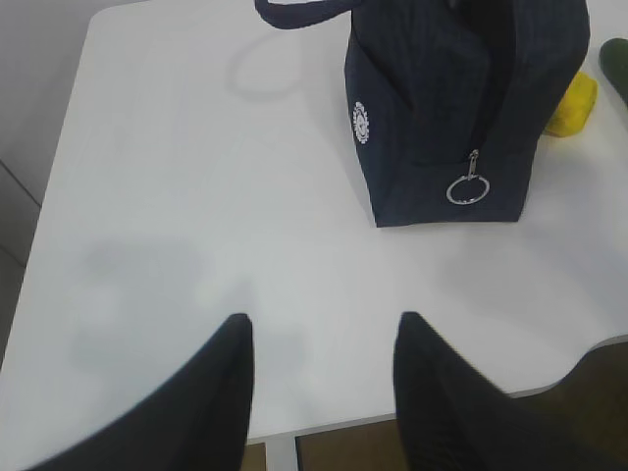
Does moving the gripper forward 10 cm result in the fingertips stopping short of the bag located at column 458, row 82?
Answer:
Yes.
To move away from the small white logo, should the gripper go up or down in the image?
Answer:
Down.
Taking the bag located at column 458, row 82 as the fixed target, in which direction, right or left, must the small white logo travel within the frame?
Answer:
Right.
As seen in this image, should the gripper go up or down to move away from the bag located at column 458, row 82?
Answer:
Down.
